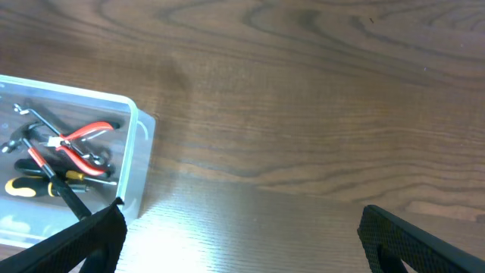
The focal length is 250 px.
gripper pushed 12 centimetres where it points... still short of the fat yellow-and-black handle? Yes
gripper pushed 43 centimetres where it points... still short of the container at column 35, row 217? No
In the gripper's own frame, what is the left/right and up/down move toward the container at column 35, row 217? Left: 31.5 centimetres, down: 19.8 centimetres
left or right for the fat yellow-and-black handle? Left
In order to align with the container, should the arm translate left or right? Left
